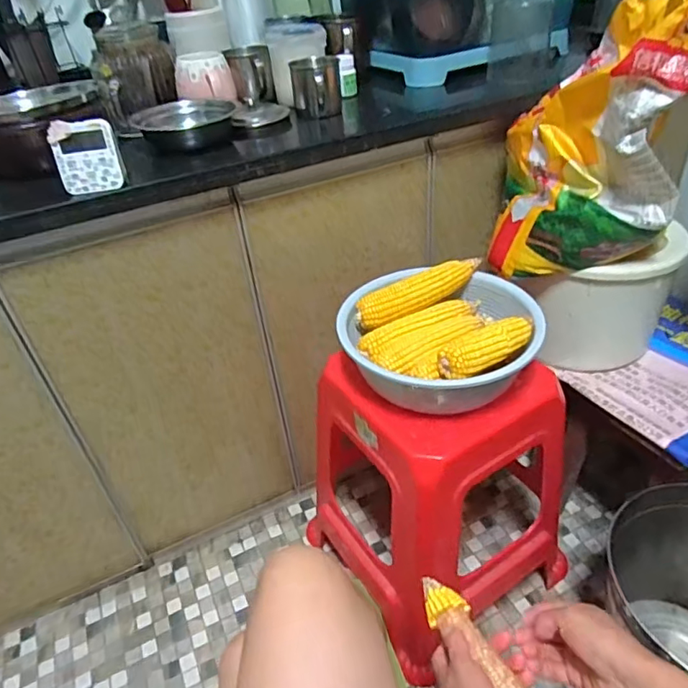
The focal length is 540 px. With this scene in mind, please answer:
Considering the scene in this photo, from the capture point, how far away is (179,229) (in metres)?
0.79

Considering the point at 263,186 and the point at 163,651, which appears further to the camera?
the point at 163,651

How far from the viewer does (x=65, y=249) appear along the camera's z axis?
28.62 inches

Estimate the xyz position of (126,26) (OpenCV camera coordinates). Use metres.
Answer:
(-0.367, -0.535, 0.912)

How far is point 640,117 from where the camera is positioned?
68.1cm

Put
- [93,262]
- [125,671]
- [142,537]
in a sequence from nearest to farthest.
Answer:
[93,262]
[125,671]
[142,537]

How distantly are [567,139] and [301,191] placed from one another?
0.40 m

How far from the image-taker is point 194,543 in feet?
3.83

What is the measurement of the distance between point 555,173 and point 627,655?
646mm

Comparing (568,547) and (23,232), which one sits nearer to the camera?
(23,232)

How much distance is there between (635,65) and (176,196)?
23.97 inches

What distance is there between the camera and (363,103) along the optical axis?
1.11 m

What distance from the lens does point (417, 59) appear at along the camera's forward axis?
3.238 feet

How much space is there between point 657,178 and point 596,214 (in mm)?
87

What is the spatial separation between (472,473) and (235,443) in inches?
19.79

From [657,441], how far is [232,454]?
752 millimetres

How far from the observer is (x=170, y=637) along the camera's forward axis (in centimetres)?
103.0

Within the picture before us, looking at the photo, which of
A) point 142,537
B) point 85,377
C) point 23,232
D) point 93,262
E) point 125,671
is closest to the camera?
point 23,232

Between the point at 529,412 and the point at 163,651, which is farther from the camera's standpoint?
the point at 163,651

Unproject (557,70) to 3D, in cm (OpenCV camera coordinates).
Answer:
(43.9, -56.3, 111.4)

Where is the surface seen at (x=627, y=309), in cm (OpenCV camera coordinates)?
(46.8, -5.7, 89.2)

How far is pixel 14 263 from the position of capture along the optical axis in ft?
2.29

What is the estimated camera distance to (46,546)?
3.340 ft
